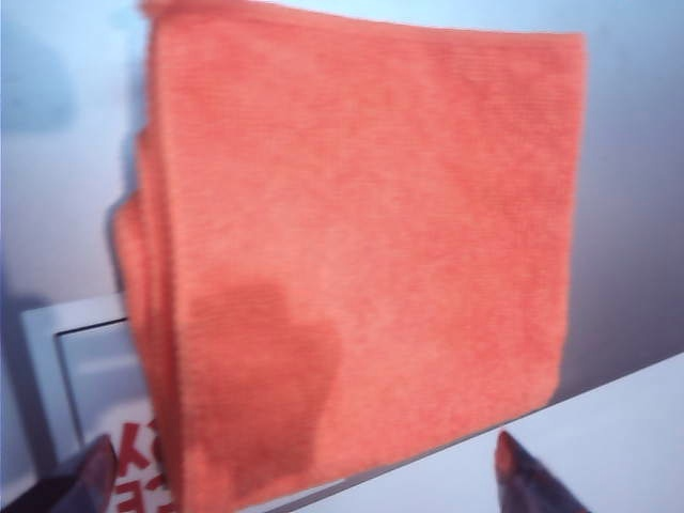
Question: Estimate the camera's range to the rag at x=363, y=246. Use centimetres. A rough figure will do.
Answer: 16

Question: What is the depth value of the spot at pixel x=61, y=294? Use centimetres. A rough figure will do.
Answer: 14

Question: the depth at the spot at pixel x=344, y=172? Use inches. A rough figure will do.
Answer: 6

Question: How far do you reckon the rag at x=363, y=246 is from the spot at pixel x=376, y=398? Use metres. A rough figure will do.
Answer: 0.05

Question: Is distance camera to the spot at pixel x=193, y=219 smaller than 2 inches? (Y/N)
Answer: N

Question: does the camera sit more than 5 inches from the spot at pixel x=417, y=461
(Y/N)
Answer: Y

